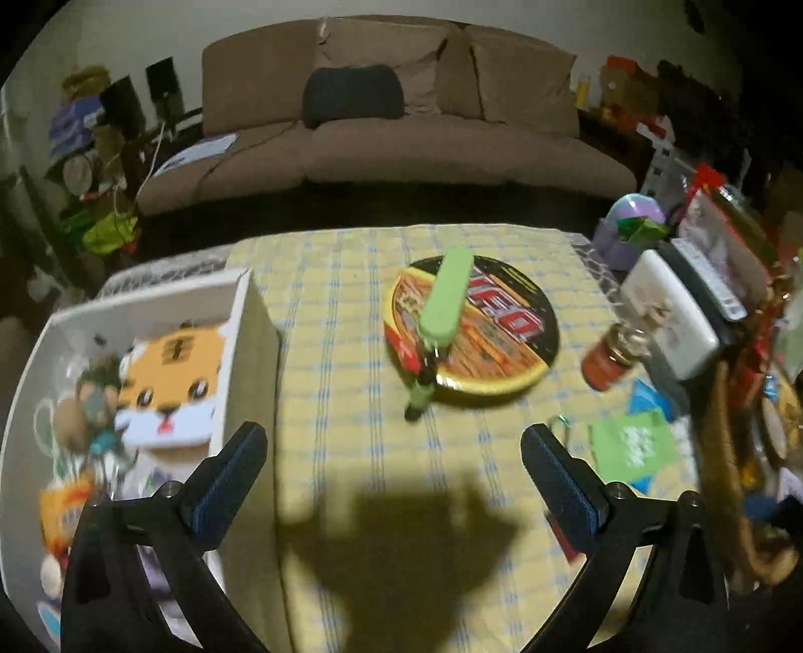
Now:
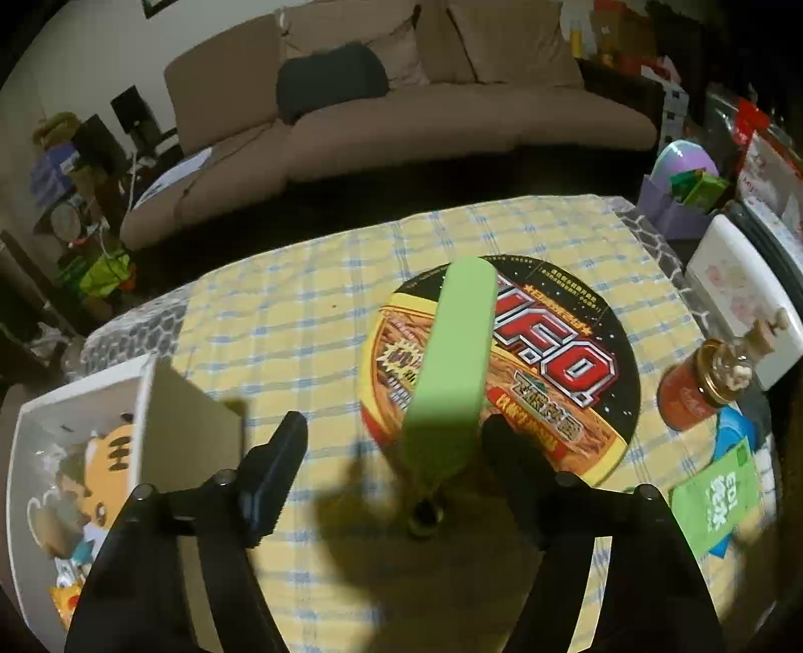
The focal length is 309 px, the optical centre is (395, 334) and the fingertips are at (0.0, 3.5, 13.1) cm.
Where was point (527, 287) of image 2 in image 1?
[491, 276]
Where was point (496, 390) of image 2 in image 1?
[466, 325]
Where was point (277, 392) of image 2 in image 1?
[309, 327]
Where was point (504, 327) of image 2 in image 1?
[473, 295]
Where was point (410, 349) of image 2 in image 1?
[416, 298]
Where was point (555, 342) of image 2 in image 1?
[505, 307]
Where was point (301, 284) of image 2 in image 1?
[331, 258]
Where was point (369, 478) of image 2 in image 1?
[376, 384]
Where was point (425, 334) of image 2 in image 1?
[425, 291]
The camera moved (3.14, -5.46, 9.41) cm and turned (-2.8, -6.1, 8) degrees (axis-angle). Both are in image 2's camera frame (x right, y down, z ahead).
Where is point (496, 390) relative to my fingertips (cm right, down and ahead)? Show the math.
Same point in image 1: (466, 325)
Lens distortion: small
Corrected for the turn = (466, 325) rotated by (2.8, 6.1, -8) degrees = (499, 297)
Shift in y = 297 - 390 = -93 px
Pixels from centre = 297 - 334 = -37 px
Depth = (focal length * move down - pixels from centre * move ahead) / shift = (309 * (-5.46) - (-37) * 9.41) / (-93) = (-1687.14 - (-348.17)) / (-93) = -1338.97 / (-93) = 14.4 cm
Right of the camera ≈ 5.0 cm
Down from the camera ≈ 2.7 cm
Offset = (right, down, depth) - fingertips = (5.0, 2.7, 14.4) - (0.0, 3.5, 13.1) = (5.0, -0.8, 1.3) cm
If I closed now, would that point be between the fingertips? maybe
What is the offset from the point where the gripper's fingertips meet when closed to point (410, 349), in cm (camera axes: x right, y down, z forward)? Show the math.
Same point in image 1: (416, 298)
Lens distortion: small
Corrected for the turn = (416, 298) rotated by (2.8, 6.1, -8) degrees = (443, 277)
Shift in y = 277 - 349 = -72 px
Pixels from centre = 277 - 334 = -57 px
Depth = (focal length * move down - pixels from centre * move ahead) / shift = (309 * (-5.46) - (-57) * 9.41) / (-72) = (-1687.14 - (-536.37)) / (-72) = -1150.77 / (-72) = 16.0 cm
Right of the camera = (x - centre x) * depth / focal length = (410 - 395) * 16.0 / 309 = 0.8 cm
Down from the camera = (y - centre y) * depth / focal length = (349 - 334) * 16.0 / 309 = 0.8 cm
Offset = (right, down, depth) - fingertips = (0.8, 0.8, 16.0) - (0.0, 3.5, 13.1) = (0.8, -2.7, 2.9) cm
If I closed now, would that point be between the fingertips? no
